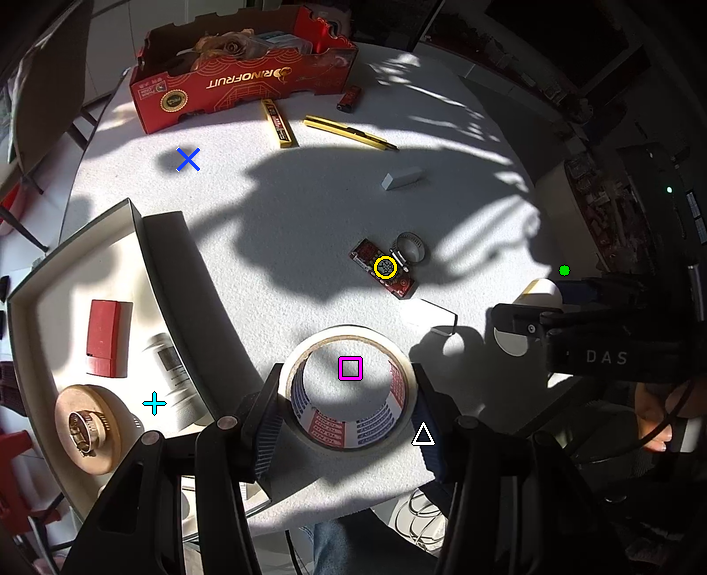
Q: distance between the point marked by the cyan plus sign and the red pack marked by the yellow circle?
24 cm
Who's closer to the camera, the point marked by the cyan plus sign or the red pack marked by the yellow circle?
The point marked by the cyan plus sign
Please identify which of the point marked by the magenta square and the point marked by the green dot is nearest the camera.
The point marked by the magenta square
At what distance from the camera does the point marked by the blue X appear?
23 cm
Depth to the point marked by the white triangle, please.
8 cm
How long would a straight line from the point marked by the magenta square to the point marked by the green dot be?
43 cm
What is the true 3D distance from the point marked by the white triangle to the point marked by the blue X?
32 cm
